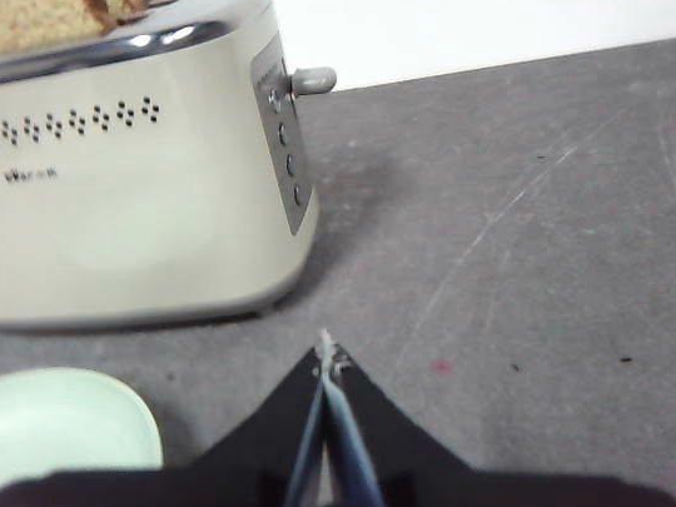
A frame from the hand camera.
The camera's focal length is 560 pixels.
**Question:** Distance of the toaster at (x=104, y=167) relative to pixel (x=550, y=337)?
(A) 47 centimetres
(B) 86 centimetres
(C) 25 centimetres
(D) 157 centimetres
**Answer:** C

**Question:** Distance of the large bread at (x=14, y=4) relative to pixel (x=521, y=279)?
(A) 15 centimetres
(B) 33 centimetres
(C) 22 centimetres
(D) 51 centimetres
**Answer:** B

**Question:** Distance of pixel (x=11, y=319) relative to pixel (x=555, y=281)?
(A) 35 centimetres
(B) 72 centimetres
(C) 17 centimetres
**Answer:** A

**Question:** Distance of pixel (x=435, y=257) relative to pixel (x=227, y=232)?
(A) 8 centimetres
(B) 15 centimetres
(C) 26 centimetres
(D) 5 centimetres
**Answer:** B

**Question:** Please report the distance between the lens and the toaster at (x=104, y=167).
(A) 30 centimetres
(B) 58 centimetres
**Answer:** A

